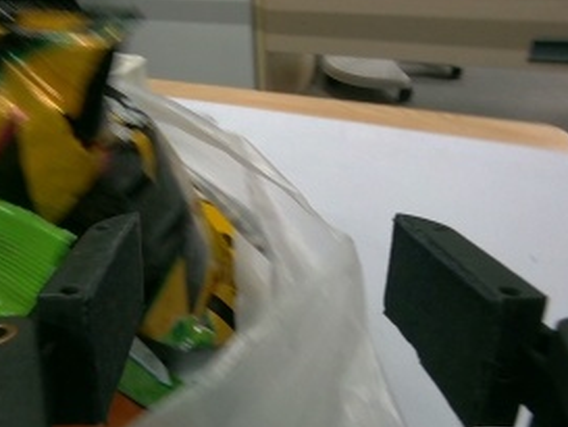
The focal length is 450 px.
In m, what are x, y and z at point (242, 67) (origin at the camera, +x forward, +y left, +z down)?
(1.606, 0.152, -0.518)

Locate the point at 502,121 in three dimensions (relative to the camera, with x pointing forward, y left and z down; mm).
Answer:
(496, -221, -94)

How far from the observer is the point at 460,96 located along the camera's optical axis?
1.936m

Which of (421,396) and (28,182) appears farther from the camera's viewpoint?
(421,396)

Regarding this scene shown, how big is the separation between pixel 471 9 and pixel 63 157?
4.635ft

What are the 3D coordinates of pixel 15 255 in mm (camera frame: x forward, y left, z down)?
(117, 74, 12)

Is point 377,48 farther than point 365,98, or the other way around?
point 365,98

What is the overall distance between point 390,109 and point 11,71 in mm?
459

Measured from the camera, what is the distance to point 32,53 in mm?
110

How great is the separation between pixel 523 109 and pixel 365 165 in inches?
66.87

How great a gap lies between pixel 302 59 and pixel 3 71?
1.952 m

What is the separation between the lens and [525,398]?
7.5 centimetres

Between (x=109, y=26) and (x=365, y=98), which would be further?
(x=365, y=98)

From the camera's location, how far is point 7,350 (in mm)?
56

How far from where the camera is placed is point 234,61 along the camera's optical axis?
1.600 m

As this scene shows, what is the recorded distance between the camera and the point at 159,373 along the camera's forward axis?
0.201m

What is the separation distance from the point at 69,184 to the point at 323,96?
1.946 m

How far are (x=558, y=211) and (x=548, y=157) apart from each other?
7.8 centimetres

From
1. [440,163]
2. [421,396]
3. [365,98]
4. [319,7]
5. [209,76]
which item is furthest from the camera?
[365,98]

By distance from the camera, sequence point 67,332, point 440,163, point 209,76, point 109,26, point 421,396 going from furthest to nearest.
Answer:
point 209,76
point 440,163
point 421,396
point 109,26
point 67,332

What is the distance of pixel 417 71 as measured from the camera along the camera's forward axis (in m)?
2.134

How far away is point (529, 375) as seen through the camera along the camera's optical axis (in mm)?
73

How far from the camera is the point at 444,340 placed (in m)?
0.085
